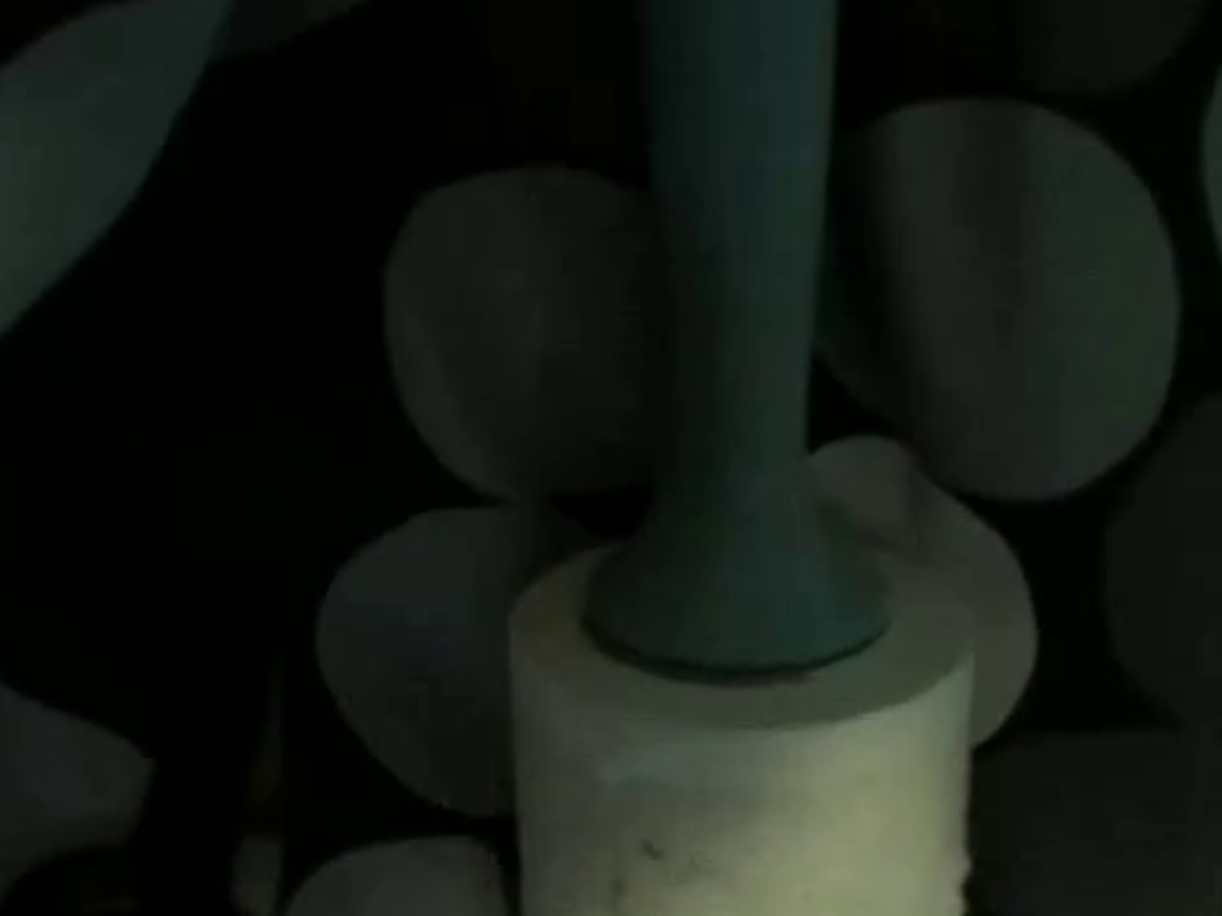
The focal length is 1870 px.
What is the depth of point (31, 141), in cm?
19.9
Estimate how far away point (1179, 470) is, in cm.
26.4
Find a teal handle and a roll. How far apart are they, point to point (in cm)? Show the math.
Teal handle: at (730, 598), depth ≈ 24.4 cm
Roll: at (743, 807), depth ≈ 23.4 cm
Offset in the image plane ≈ 2.6 cm
Depth offset = 24.4 − 23.4 = 1.0 cm
Distance = √(offset in the image plane² + depth offset²) = √(2.6² + 1.0²) = 2.8 cm
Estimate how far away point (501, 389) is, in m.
0.254
